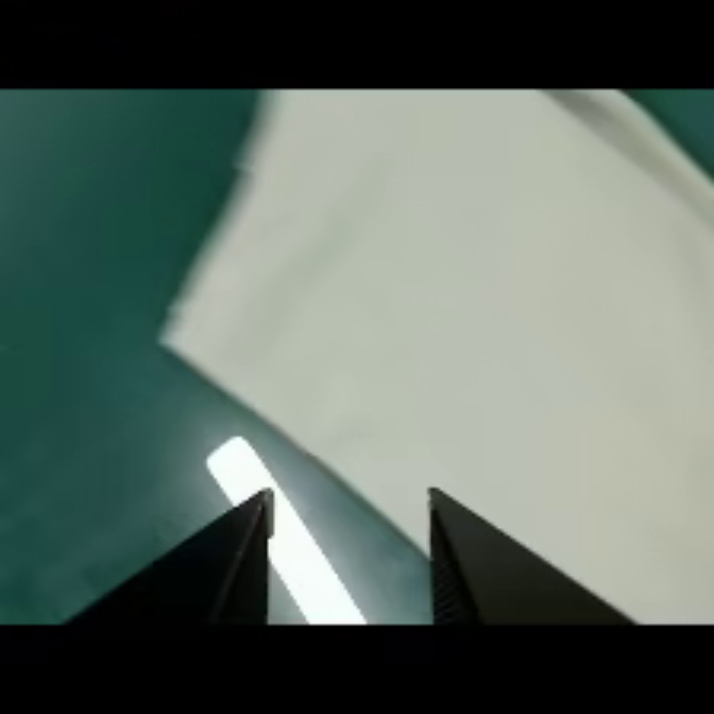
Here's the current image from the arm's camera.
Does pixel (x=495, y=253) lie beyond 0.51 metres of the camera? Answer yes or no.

No

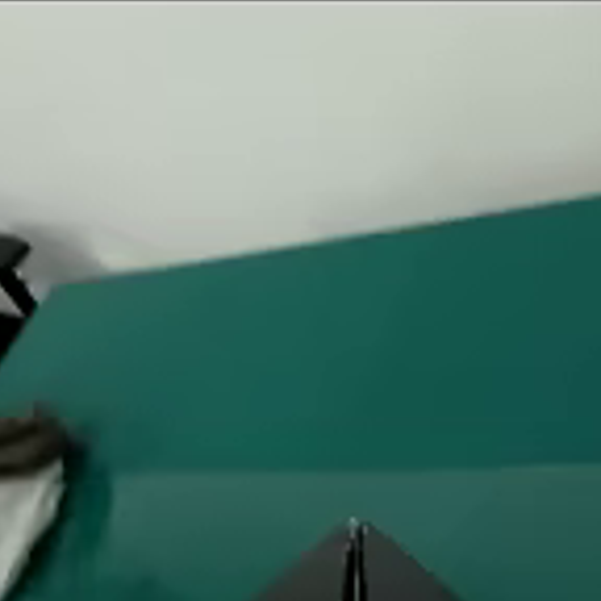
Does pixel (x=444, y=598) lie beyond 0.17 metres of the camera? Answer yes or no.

No

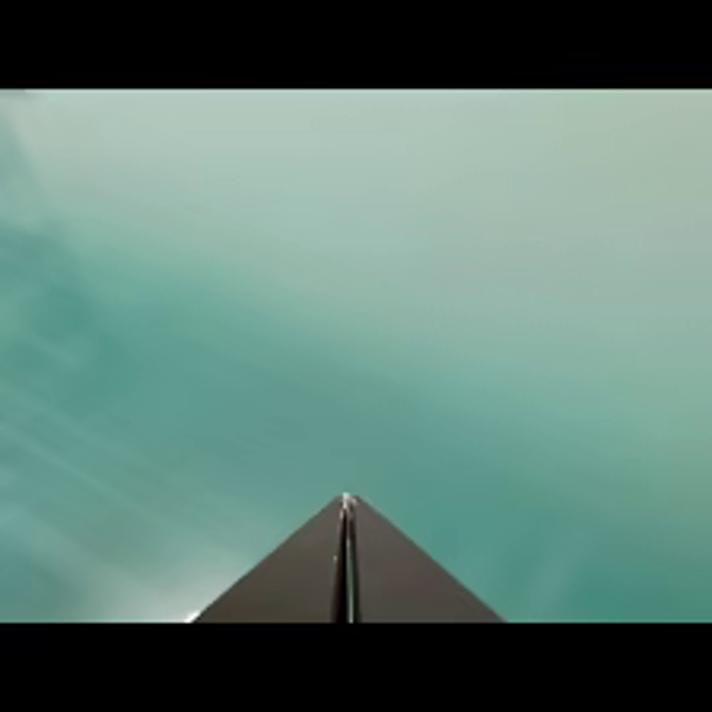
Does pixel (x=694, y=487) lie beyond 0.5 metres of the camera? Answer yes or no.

No

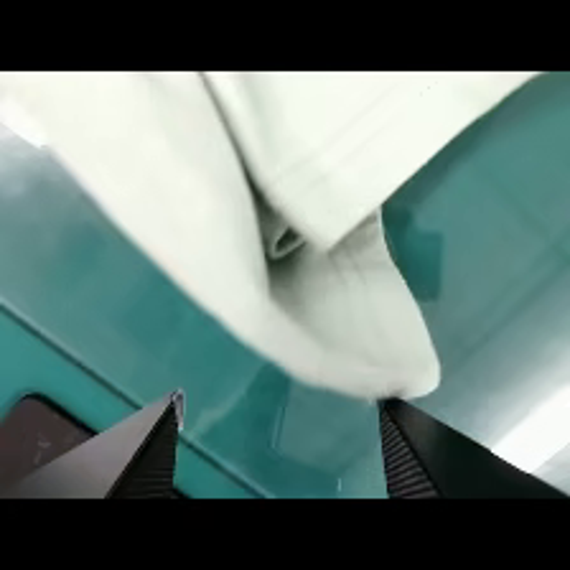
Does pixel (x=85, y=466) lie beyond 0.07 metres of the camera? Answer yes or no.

Yes

